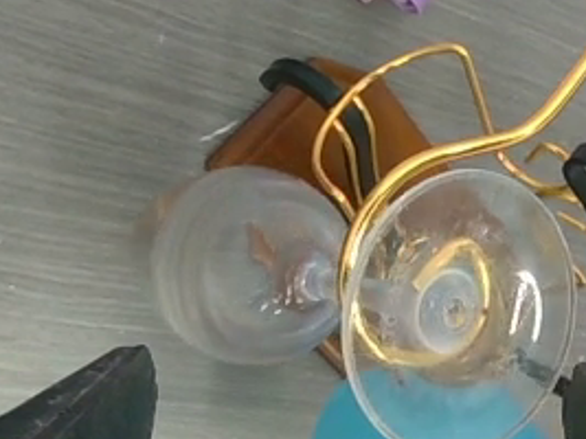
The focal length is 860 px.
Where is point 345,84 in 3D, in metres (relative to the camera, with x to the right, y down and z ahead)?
(0.031, -0.077, 0.497)

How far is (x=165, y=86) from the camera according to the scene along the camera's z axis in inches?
18.10

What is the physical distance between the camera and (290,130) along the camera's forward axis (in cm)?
47.9

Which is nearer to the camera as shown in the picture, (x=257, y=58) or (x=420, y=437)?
(x=420, y=437)

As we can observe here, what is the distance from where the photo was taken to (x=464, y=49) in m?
0.545

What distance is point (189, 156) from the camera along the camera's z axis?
0.465 m

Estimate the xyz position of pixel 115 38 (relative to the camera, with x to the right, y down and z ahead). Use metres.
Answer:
(-0.089, -0.091, 0.448)

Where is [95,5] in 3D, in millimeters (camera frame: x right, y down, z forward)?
(-97, -106, 444)

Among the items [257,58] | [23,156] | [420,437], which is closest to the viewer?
[420,437]

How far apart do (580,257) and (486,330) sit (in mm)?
414

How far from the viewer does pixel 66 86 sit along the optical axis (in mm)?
437

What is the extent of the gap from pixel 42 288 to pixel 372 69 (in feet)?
0.742

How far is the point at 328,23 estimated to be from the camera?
50.4 centimetres

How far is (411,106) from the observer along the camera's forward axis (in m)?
0.529

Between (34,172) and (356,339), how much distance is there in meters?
0.279

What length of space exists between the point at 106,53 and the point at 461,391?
0.303 metres

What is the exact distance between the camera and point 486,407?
206 millimetres

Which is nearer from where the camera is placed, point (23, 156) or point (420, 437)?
point (420, 437)

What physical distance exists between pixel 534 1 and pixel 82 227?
336 millimetres

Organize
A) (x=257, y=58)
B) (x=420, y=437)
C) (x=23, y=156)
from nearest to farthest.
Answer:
(x=420, y=437)
(x=23, y=156)
(x=257, y=58)

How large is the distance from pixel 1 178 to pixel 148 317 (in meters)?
0.099

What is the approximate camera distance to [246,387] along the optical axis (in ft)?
1.566

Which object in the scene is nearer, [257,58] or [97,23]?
[97,23]
